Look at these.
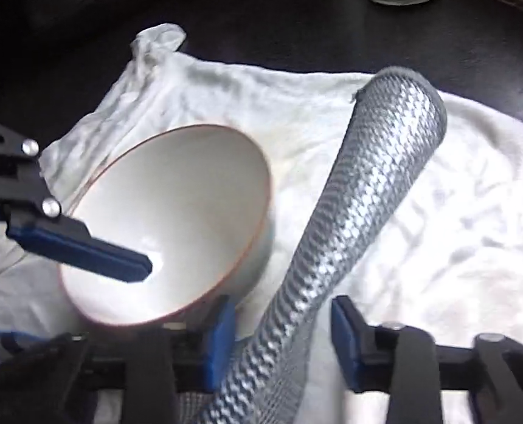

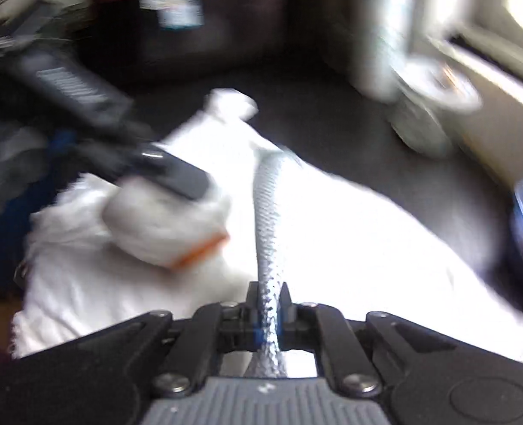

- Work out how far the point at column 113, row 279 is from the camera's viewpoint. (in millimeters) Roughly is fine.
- 247 mm
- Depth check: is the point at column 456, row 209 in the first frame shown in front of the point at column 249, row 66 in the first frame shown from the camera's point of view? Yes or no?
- Yes
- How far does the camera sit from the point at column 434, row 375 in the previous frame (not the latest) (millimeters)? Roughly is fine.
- 75 mm
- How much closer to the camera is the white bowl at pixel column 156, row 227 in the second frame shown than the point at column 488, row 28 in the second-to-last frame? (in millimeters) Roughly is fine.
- 133 mm
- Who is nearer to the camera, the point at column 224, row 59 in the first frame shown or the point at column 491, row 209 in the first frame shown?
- The point at column 491, row 209 in the first frame shown
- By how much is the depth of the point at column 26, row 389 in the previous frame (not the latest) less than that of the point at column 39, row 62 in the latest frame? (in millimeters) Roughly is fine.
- 62 mm
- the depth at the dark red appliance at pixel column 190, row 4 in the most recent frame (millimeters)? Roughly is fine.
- 398 mm
